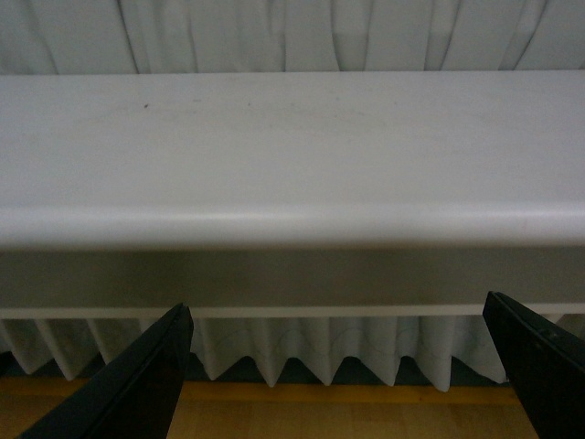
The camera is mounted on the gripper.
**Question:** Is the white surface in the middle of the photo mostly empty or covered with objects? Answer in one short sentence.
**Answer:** The white surface is mostly empty.

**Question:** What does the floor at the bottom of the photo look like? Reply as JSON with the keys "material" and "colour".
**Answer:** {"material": "wood", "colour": "brown"}

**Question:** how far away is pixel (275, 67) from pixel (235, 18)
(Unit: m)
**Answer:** 0.09

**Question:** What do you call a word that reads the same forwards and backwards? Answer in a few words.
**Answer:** A palindrome

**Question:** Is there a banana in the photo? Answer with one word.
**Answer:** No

